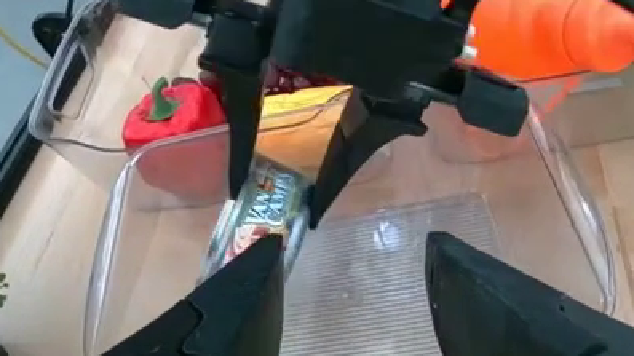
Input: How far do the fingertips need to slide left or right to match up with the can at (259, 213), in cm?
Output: 3.3 to the left
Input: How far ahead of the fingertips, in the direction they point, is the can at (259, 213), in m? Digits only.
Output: 0.130
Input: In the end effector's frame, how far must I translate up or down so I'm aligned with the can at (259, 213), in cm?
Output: 5.4 down
